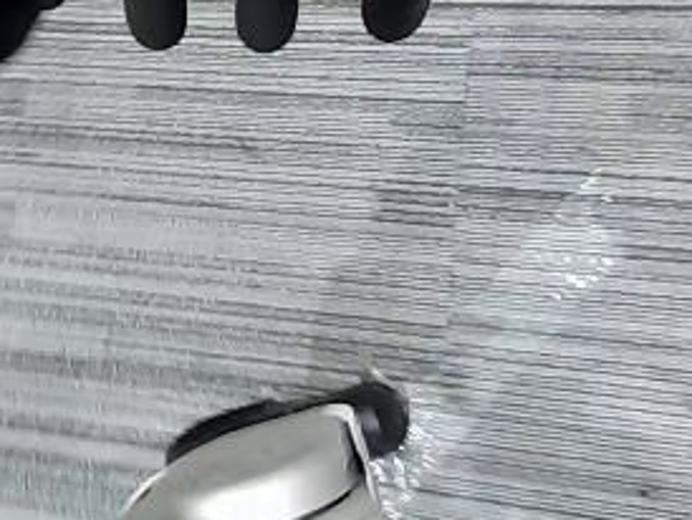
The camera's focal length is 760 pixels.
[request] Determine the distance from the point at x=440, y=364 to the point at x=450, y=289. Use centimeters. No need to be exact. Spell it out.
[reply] six centimetres
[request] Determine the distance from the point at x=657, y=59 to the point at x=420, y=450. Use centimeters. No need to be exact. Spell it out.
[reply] thirty-four centimetres
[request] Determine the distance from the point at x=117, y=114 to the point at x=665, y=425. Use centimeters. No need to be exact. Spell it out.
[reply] forty-eight centimetres
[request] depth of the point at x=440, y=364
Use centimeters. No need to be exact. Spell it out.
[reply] sixty-one centimetres
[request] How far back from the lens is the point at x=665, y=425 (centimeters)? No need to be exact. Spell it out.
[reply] sixty centimetres
